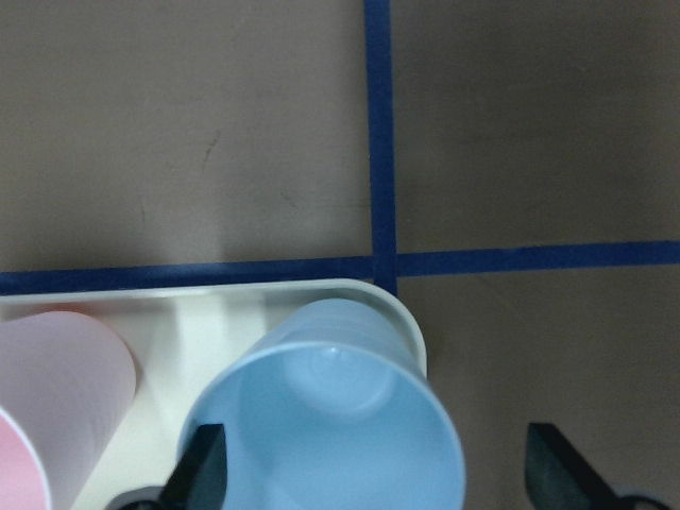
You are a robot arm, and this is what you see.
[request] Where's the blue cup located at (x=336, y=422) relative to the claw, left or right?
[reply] left
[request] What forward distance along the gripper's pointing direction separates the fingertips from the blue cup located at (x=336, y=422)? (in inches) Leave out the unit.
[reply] 1.9
